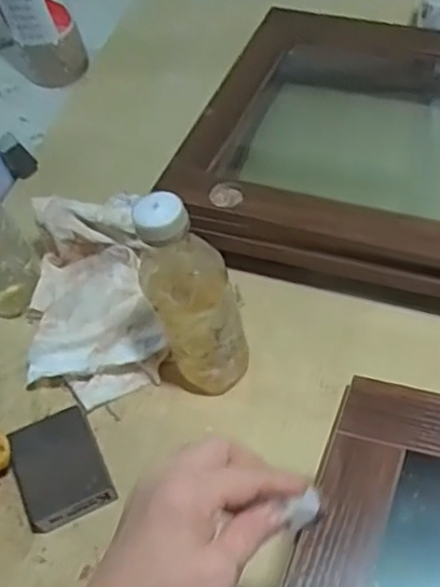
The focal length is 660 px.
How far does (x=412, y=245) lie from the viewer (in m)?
0.644

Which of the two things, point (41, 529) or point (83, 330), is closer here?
point (41, 529)

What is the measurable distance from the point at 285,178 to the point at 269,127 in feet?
0.249

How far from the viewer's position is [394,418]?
401mm

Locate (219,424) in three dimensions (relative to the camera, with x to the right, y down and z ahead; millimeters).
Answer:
(-1, 127, 637)

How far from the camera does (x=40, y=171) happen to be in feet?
2.940

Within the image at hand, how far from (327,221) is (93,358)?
0.271m

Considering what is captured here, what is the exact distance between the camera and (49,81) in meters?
1.075

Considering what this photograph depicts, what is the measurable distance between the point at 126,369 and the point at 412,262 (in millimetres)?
301

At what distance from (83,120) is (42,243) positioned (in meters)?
0.214

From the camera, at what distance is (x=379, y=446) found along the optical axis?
39.1 cm

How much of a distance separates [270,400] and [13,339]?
0.283 metres

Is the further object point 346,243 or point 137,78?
point 137,78

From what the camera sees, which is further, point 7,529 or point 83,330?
point 83,330

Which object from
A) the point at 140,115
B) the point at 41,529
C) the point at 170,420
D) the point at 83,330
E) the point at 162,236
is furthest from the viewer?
the point at 140,115

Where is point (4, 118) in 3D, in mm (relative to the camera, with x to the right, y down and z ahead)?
(-289, -232, 1022)

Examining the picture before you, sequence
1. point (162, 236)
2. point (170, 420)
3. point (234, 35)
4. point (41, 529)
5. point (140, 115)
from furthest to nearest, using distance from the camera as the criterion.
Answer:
point (234, 35) > point (140, 115) > point (170, 420) > point (41, 529) > point (162, 236)

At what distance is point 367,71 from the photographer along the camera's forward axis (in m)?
0.901

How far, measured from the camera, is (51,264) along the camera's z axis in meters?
0.773

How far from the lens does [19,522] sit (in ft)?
1.954

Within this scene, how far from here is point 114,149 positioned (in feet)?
2.844

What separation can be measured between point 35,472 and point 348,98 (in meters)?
0.640

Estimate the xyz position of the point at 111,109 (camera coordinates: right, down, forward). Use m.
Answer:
(-0.127, -0.219, 0.895)
